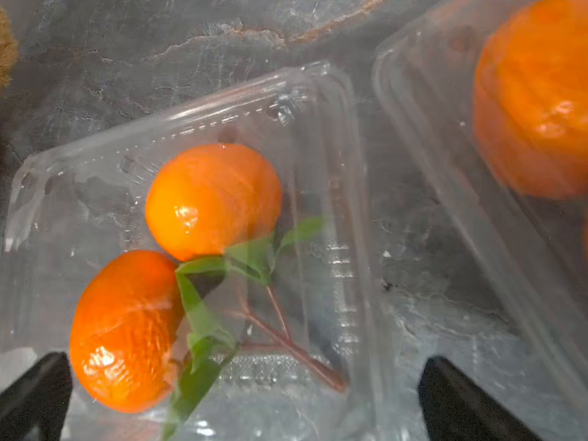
The forward distance from the fingertips along the tool axis to the orange at [585, 66] is 3 centimetres.
The forward offset of the container at [274, 429] from the gripper's fingertips along the approach axis is 3 centimetres.
Seen from the wrist camera, the container at [274, 429] is offset from the fingertips by 1 centimetre right.
Aligning the TCP with the orange at [585, 66] requires a shift to the right.
Viewed through the wrist-mounted camera, the orange at [585, 66] is displaced vertically from the gripper's boresight by 7 centimetres up.
In the camera picture, the vertical way to aim at the container at [274, 429] is down.
